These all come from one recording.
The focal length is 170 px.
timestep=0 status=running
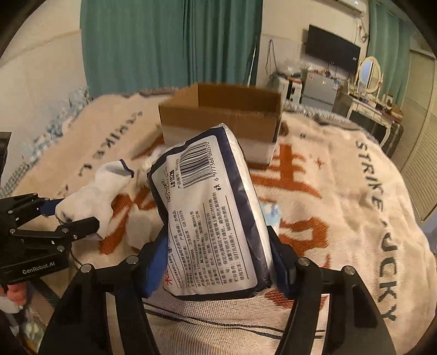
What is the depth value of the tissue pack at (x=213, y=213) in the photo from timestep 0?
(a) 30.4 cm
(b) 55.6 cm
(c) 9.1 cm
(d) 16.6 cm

(c)

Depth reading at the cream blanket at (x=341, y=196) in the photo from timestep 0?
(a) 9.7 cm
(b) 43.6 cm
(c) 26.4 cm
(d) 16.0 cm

(c)

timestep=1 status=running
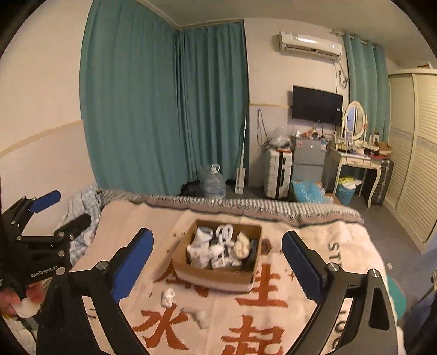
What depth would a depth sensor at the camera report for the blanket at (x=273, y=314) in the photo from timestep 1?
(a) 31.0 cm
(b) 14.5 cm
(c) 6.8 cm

(a)

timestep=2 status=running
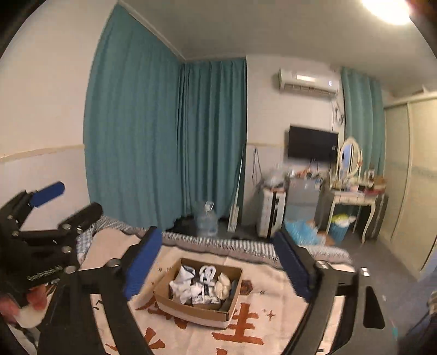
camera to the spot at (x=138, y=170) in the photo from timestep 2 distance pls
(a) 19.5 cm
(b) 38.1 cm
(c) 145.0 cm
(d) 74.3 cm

(c)

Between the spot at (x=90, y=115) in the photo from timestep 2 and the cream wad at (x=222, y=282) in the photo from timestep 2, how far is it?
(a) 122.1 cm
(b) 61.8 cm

(a)

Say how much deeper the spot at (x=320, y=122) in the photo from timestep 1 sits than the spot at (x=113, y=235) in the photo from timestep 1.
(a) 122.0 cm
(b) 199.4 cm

(a)

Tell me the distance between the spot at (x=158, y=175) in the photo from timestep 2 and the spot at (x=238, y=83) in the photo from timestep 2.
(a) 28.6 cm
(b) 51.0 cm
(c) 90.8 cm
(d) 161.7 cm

(d)

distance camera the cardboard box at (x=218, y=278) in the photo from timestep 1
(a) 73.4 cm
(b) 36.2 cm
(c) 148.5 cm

(b)

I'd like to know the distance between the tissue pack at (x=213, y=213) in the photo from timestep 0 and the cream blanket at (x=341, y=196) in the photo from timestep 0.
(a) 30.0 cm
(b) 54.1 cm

(a)

